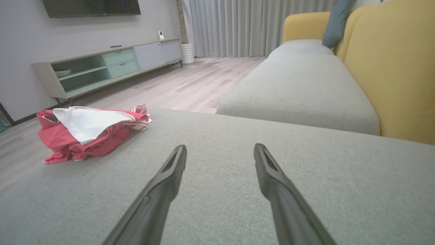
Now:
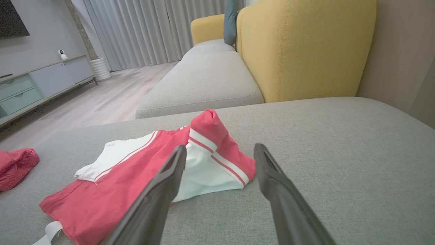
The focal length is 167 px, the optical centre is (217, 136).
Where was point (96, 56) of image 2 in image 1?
[187, 41]
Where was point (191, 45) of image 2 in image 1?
[278, 42]
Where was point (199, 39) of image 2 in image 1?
[290, 36]
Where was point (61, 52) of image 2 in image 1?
[160, 33]
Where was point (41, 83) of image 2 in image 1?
[140, 57]
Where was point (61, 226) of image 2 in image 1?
hidden
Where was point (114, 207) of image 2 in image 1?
out of view
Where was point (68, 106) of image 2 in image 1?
[155, 81]
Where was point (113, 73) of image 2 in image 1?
[196, 59]
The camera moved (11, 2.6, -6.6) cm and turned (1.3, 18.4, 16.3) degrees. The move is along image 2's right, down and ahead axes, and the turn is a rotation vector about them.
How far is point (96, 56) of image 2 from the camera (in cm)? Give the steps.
In image 1: (187, 41)
Lens distortion: small
Corrected for the turn = (187, 41) rotated by (-1.3, -18.4, -16.3) degrees = (97, 54)
Disparity in y = 54 - 56 = -2 px, too small to triangulate
Depth by eye ≈ 303.0 cm
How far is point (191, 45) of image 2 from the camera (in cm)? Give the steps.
In image 1: (278, 42)
Lens distortion: small
Corrected for the turn = (278, 42) rotated by (-1.3, -18.4, -16.3) degrees = (196, 45)
Disparity in x = 196 - 191 = 5 px, too small to triangulate
Depth by eye ≈ 351.8 cm
